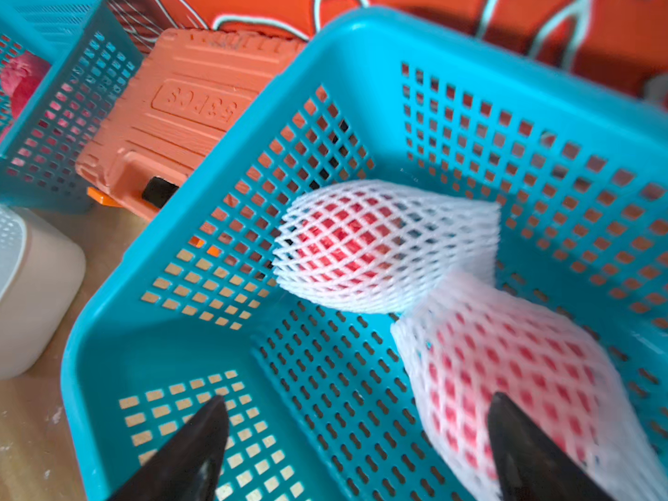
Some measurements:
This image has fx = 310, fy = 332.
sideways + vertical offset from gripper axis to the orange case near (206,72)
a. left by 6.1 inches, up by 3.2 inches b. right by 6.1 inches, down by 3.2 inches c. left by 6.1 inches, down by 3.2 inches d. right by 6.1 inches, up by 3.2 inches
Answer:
a
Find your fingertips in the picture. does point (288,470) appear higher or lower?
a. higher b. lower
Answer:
b
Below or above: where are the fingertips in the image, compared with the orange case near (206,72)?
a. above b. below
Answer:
b
